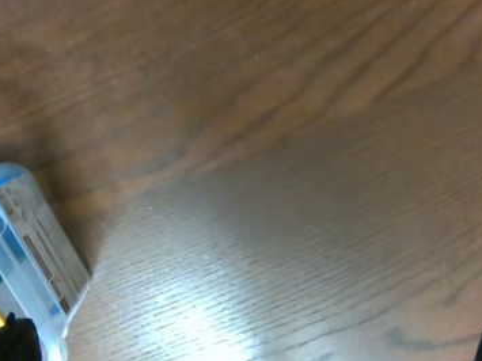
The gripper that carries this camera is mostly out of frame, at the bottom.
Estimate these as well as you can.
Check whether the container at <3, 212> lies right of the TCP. no
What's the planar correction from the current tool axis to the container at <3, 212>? left by 14.8 cm; down by 4.3 cm
